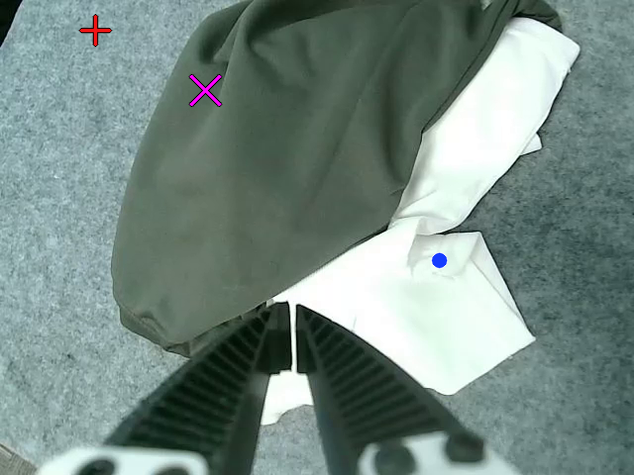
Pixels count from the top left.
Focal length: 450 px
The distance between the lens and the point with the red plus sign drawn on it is 31.8 cm.
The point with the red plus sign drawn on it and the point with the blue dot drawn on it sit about 28.5 cm from each other.
